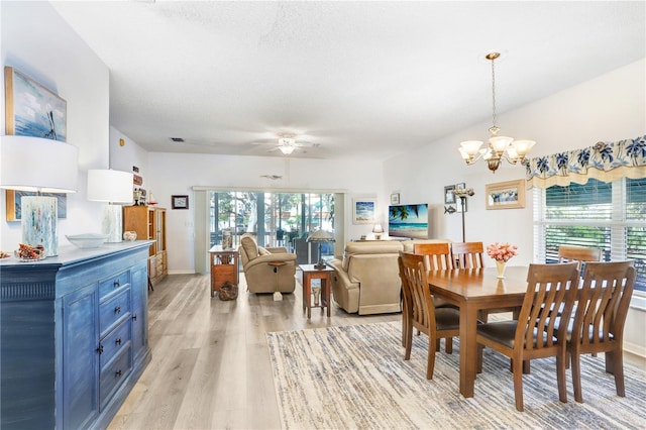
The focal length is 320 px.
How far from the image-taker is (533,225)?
4.00 m

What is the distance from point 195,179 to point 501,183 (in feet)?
19.8

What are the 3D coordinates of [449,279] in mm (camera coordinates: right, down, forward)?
(1080, 546, 2719)

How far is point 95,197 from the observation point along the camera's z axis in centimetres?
227

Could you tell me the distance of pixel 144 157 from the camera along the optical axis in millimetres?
6668

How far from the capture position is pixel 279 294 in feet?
16.4

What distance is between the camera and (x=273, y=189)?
24.8ft

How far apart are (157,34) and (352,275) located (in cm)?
312

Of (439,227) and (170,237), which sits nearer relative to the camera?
(439,227)

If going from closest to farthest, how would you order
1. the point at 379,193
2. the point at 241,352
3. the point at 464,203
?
the point at 241,352 → the point at 464,203 → the point at 379,193

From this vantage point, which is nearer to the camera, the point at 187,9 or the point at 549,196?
the point at 187,9

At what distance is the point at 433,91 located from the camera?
360cm

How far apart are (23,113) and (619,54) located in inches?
176

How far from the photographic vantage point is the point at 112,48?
2.66 m

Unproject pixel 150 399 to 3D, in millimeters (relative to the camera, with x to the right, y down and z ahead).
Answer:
(-1202, 1286, 2227)

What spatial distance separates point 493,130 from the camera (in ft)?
9.74

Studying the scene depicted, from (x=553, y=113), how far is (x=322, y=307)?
11.9ft

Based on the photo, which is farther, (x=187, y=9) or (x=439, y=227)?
(x=439, y=227)

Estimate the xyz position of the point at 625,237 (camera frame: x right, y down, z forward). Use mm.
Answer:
(2950, 222, 3111)

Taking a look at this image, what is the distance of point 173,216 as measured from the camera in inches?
279

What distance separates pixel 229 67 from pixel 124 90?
141 centimetres

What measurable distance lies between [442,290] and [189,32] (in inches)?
108

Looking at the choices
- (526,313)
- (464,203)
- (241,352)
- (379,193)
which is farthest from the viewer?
(379,193)
